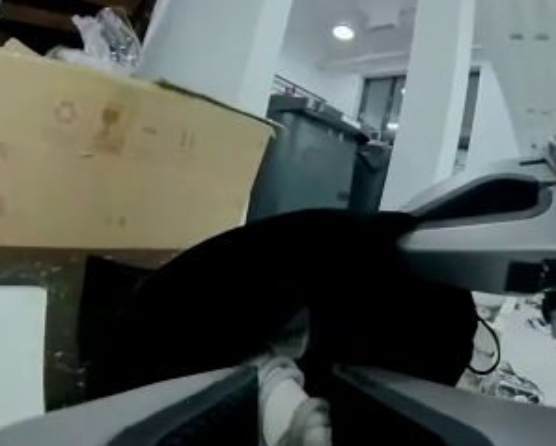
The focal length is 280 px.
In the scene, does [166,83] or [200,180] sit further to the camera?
[200,180]

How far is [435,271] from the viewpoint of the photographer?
122 mm

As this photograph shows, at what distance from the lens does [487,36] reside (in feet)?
6.55

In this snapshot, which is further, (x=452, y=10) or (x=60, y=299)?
(x=452, y=10)

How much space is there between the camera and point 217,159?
0.48 m

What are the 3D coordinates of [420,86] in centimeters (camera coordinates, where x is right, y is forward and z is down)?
(65.8, 114.7, -63.9)

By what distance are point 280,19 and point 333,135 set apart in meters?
0.51

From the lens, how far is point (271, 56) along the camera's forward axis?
28.97 inches

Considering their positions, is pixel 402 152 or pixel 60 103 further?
pixel 402 152

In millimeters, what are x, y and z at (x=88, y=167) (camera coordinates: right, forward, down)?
(-270, 358, -80)

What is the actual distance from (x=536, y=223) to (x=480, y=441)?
105mm

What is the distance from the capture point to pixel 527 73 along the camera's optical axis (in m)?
2.22

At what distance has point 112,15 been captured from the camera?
1.399 feet

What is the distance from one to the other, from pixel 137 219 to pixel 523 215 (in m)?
0.47

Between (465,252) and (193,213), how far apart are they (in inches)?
17.83

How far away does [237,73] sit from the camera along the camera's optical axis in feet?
2.40

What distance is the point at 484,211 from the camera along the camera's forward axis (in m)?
0.15
